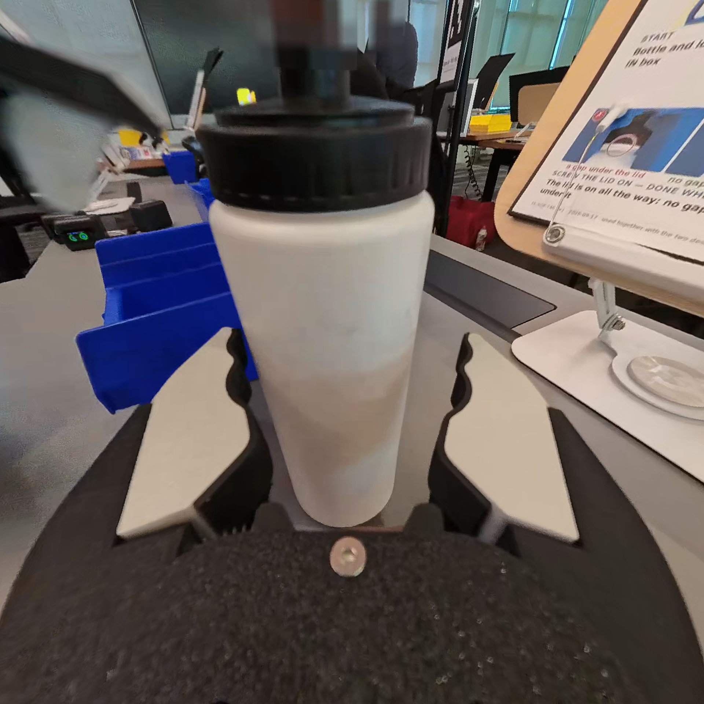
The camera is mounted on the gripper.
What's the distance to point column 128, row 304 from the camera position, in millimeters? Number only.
359
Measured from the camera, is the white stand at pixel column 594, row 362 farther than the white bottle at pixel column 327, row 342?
Yes.
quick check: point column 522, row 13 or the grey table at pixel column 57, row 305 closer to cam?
grey table at pixel column 57, row 305
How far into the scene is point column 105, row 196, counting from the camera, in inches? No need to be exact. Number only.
44
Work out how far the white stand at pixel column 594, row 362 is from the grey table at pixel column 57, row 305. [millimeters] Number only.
693
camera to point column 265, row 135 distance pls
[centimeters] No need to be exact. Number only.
6
